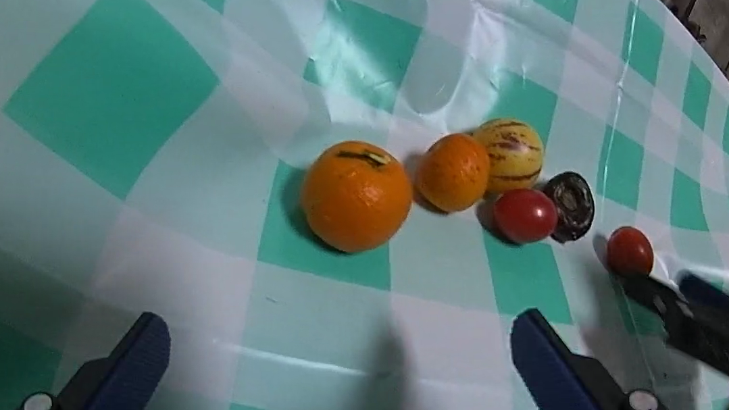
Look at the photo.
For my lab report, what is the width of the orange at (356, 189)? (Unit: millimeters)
About 42 mm
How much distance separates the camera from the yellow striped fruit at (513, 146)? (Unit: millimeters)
About 208 mm
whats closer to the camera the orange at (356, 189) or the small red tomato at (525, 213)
The orange
